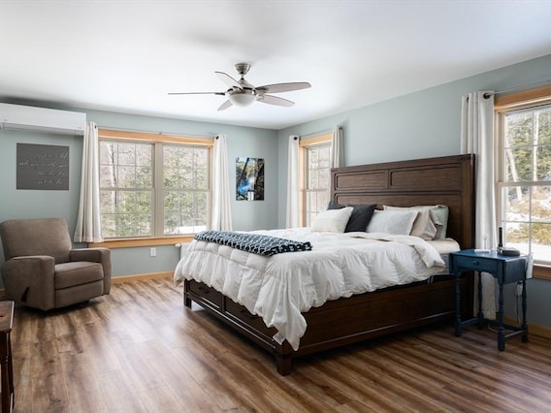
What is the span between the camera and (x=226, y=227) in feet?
19.9

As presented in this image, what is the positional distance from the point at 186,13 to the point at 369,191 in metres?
3.11

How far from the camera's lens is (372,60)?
11.3 feet

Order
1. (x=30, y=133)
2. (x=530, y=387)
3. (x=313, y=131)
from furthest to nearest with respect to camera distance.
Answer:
(x=313, y=131), (x=30, y=133), (x=530, y=387)

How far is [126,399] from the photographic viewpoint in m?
2.24

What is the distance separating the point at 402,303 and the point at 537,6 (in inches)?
91.6

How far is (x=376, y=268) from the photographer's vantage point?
3058mm

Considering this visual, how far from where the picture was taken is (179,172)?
596 cm

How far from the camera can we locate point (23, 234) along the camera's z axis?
4.29 metres

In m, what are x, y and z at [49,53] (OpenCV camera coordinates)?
(-1.92, -1.30, 3.18)

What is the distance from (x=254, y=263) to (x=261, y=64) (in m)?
1.84

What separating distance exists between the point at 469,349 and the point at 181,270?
9.06 feet

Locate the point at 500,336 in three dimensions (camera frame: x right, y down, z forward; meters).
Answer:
(1.77, 1.03, 3.05)

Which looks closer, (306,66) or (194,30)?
(194,30)

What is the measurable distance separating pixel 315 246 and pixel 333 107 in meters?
2.62

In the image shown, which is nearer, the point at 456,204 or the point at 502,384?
the point at 502,384

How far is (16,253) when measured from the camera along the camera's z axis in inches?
164

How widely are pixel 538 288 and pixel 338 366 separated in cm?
204

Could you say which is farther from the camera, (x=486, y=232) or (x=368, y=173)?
(x=368, y=173)

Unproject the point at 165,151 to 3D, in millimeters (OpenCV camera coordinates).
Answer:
(-1697, -844, 5798)

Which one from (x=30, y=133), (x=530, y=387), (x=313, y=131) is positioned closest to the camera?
(x=530, y=387)

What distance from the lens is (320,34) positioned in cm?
287

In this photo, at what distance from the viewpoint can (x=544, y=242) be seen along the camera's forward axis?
11.3 feet
